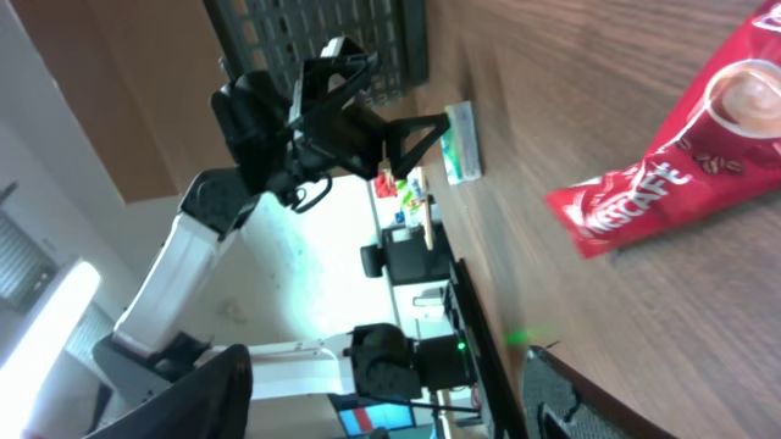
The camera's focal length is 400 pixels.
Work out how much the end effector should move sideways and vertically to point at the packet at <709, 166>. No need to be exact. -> Right: 0.08 m, up: 0.04 m
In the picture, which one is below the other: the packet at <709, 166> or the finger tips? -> The finger tips
